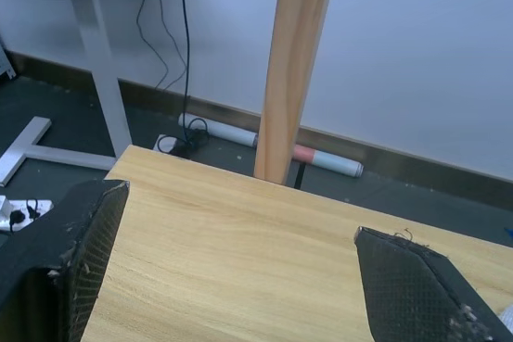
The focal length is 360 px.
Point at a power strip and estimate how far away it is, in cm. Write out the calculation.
Location: (2, 210)
Edge pixels: (7, 199), (7, 231)
Span in the image = 231 - 199 = 32 px
Real span ~ 10.6 cm
Distance from the camera = focal length * real span / span in the image = 360 * 10.6 / 32 = 119.2 cm
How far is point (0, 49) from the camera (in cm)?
149.6
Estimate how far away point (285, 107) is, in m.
0.23
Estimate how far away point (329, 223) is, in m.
0.24
